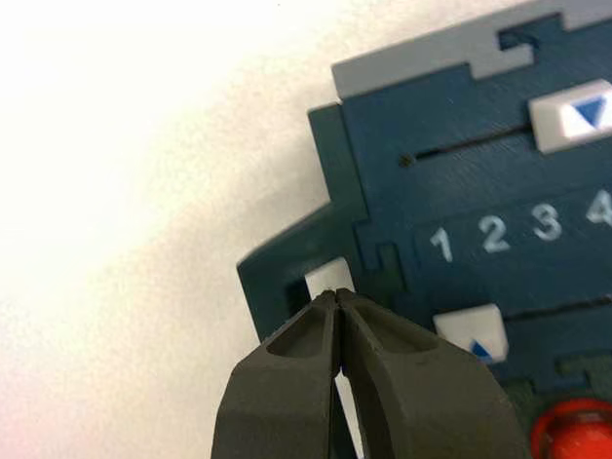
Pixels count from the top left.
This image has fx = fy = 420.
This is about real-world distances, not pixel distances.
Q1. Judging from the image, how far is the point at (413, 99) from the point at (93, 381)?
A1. 9.8 inches.

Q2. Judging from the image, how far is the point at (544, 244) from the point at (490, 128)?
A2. 1.6 inches.

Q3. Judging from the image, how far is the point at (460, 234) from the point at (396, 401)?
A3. 2.9 inches.

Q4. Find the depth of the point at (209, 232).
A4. 9.0 inches.

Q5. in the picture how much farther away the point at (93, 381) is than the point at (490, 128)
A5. 5.4 inches.

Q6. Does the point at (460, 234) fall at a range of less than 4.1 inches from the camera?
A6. No.

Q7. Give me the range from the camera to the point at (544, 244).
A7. 5.1 inches.

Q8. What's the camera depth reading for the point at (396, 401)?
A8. 2.9 inches.

